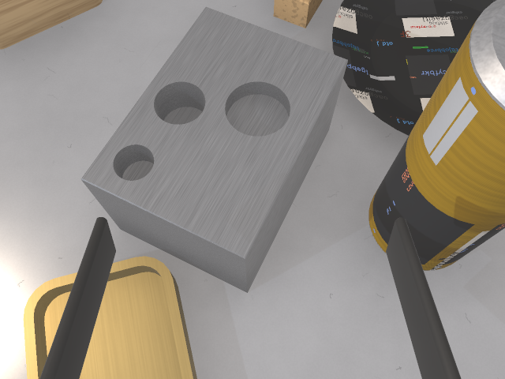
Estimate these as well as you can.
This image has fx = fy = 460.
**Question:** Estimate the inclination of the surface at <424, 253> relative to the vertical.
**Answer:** 0°.

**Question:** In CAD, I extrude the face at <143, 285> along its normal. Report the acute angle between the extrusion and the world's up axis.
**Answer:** 0°.

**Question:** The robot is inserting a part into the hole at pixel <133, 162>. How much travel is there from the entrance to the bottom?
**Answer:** 1.4 cm.

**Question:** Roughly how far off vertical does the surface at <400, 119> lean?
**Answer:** 65°.

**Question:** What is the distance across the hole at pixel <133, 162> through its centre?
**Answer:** 1.7 cm.

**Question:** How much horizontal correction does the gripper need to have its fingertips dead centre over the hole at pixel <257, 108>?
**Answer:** 7.0 cm.

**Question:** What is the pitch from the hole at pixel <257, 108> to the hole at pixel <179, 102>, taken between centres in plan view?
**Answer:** 3.5 cm.

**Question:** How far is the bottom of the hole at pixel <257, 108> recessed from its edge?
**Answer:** 0.9 cm.

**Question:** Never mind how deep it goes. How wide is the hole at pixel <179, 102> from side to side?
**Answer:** 2.3 cm.

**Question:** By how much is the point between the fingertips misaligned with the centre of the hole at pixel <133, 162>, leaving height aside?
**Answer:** 6.5 cm.

